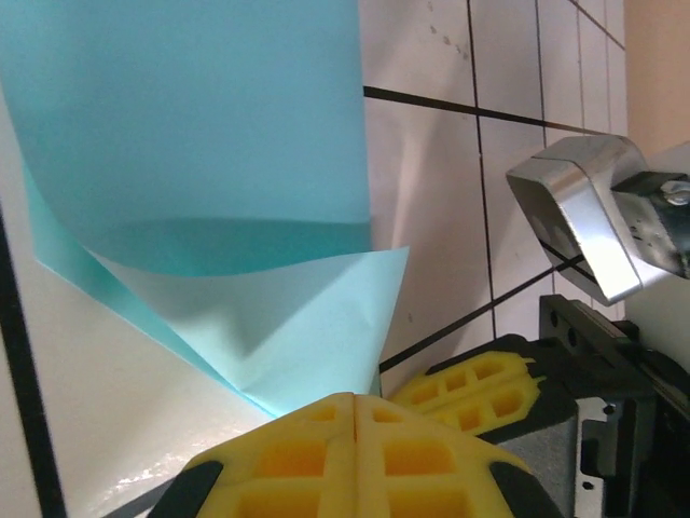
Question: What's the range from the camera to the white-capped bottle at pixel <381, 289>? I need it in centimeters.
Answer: no white-capped bottle in view

